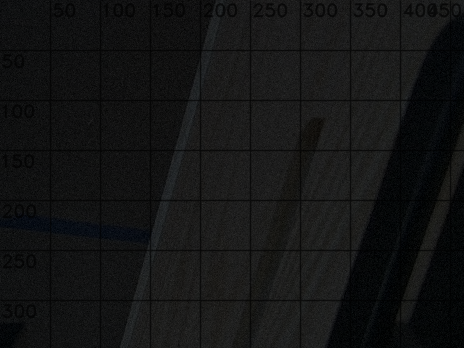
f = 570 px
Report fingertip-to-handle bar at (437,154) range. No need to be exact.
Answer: 0.08 meters
